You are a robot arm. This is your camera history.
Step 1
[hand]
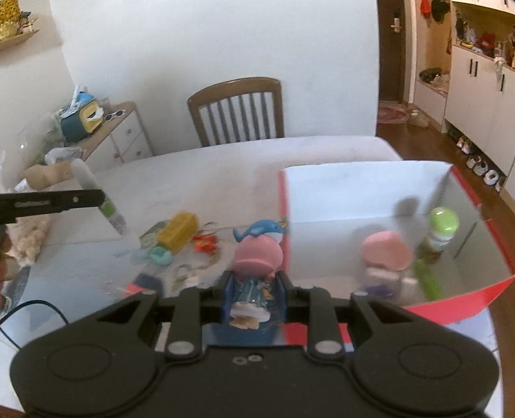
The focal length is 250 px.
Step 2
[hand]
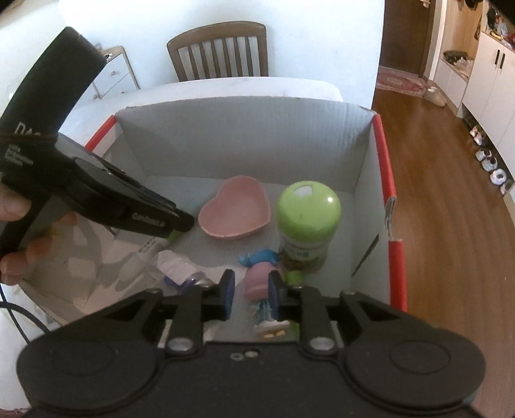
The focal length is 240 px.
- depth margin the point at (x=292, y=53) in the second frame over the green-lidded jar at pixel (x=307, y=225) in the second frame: 76.1 cm
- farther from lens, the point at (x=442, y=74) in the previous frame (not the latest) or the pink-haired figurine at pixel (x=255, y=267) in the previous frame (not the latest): the point at (x=442, y=74) in the previous frame (not the latest)
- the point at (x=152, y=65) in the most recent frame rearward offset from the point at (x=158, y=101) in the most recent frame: 56.9 cm
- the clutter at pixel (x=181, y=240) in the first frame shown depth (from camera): 40.5 cm
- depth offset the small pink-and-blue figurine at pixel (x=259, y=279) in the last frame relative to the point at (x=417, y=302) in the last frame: -64.0 cm
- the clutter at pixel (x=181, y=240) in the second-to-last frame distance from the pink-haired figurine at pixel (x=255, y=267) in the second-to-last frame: 30.2 cm
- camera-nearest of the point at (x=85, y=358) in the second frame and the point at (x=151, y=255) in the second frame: the point at (x=85, y=358) in the second frame
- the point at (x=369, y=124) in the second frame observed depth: 17.9 cm
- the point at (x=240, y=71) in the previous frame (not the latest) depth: 107.5 cm
